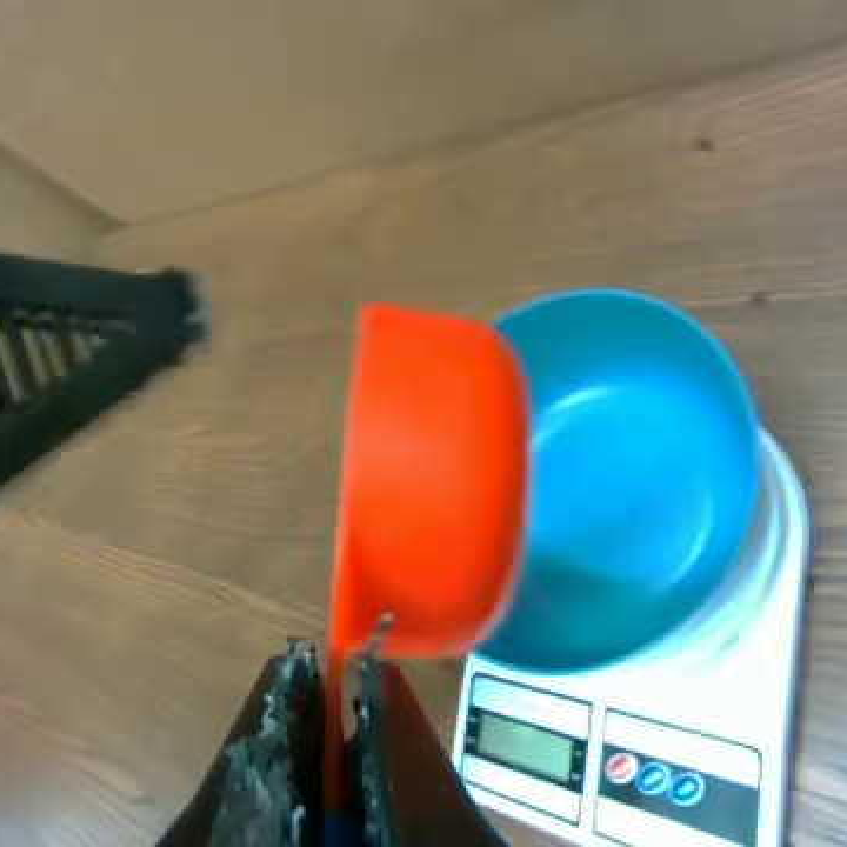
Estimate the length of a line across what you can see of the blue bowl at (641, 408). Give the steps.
True size ≈ 15.5 cm
Edges: (615, 658), (633, 294)
Apparent size = sqrt((633 - 615)^2 + (658 - 294)^2) = 364 px
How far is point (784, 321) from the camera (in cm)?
38.2
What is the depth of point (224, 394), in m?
0.679
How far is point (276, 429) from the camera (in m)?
0.613
